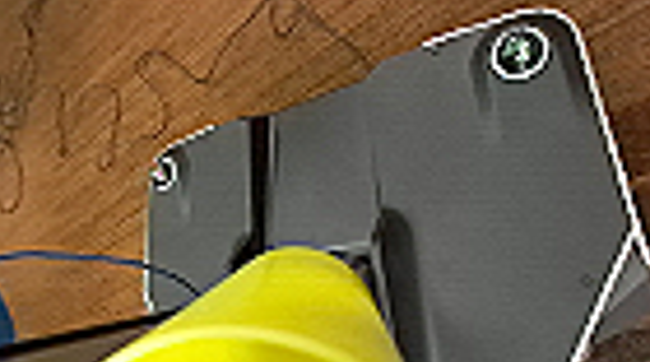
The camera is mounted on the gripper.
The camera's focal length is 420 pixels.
(1) How much is the distance from the spot at (x=215, y=192) to the yellow cup at (x=262, y=336)?
1. 57.1 centimeters
2. 112.4 centimeters
3. 221.0 centimeters
4. 434.6 centimeters
Solution: 1
(2) the yellow cup at (x=262, y=336) vs the spot at (x=629, y=206), which is further away
1. the spot at (x=629, y=206)
2. the yellow cup at (x=262, y=336)
Solution: 1
(3) Which would the camera see as farther away: the spot at (x=243, y=132) or the spot at (x=304, y=6)?
1. the spot at (x=304, y=6)
2. the spot at (x=243, y=132)
Solution: 1
(4) I'd like to know which is nearer the camera: the spot at (x=285, y=146) or the spot at (x=341, y=327).
1. the spot at (x=285, y=146)
2. the spot at (x=341, y=327)
Solution: 2
(5) So how far away from us is the spot at (x=215, y=192) in this picture?
1. 108.6 centimeters
2. 64.0 centimeters
Solution: 2
